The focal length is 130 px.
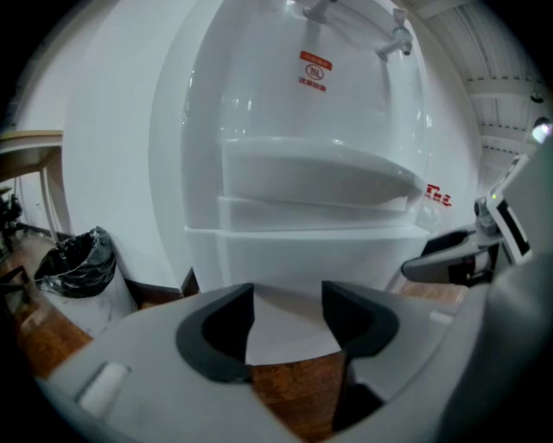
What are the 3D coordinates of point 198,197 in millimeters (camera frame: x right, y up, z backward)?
(-53, 14, -76)

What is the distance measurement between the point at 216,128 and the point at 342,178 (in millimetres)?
82

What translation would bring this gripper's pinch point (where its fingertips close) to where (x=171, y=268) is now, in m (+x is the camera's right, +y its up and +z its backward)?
(-0.301, -0.080, -0.170)

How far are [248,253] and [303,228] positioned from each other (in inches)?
1.82

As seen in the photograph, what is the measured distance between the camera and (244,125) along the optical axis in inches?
2.85

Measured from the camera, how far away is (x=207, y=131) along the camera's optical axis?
2.49 inches

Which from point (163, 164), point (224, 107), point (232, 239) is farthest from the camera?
point (163, 164)

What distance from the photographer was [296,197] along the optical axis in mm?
82

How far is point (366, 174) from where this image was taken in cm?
7.0

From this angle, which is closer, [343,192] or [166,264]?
[343,192]

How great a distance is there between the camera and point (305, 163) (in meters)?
0.065

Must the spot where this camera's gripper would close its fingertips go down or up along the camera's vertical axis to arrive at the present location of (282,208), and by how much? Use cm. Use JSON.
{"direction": "up", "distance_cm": 6.0}

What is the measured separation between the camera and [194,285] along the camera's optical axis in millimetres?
381

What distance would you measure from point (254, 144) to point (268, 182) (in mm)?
22

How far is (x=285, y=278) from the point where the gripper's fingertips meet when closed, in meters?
0.004

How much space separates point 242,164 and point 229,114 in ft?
0.116

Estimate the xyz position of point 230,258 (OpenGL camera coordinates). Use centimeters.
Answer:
(-3.9, -3.1, -9.7)

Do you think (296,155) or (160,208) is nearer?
(296,155)

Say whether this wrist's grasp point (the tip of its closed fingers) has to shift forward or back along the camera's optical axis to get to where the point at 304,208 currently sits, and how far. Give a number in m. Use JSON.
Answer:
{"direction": "back", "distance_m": 0.022}

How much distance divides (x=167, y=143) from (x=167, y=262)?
1.017ft

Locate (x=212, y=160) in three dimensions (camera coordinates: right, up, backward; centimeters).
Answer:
(-4.1, 3.6, -7.0)

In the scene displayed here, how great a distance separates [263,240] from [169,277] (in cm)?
38.3

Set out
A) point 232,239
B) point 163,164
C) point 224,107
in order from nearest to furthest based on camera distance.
point 224,107
point 232,239
point 163,164

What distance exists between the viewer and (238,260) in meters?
0.098

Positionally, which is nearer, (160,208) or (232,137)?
(232,137)

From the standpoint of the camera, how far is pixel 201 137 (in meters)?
0.064

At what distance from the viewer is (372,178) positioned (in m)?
0.073
